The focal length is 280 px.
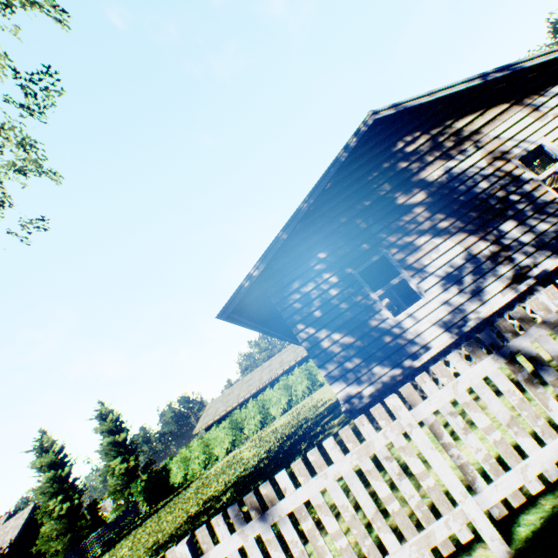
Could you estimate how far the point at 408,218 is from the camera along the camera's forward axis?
7227 millimetres

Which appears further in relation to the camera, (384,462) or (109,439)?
(109,439)

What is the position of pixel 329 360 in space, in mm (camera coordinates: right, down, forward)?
(1194, 1941, 6645)

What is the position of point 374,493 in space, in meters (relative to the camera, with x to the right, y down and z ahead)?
(1.49, 3.35, 4.37)

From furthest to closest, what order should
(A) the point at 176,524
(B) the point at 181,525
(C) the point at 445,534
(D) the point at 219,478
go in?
1. (D) the point at 219,478
2. (A) the point at 176,524
3. (B) the point at 181,525
4. (C) the point at 445,534

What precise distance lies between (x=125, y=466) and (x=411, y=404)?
35.9m

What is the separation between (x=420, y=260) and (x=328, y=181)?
10.1 ft

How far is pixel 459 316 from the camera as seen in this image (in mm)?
6422

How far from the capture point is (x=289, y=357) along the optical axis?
3155cm

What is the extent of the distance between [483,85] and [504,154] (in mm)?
2099

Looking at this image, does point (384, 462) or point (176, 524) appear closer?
point (384, 462)

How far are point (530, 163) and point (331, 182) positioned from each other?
25.1 feet

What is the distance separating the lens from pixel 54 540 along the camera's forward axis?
21.6 meters

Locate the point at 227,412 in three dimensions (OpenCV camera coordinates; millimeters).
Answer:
(-5599, 14690, 30625)

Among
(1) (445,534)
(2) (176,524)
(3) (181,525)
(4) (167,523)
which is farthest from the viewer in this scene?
(4) (167,523)

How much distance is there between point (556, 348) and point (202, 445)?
30468 millimetres

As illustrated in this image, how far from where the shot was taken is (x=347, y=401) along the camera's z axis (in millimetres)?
6348

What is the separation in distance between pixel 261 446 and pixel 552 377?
17266 millimetres

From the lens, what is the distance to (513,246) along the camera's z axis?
21.7 ft

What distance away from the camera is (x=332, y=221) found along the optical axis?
24.8 feet

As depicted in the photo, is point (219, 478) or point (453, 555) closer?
point (453, 555)

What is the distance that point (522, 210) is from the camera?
22.3 feet

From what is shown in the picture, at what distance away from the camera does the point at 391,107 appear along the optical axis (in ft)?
24.7
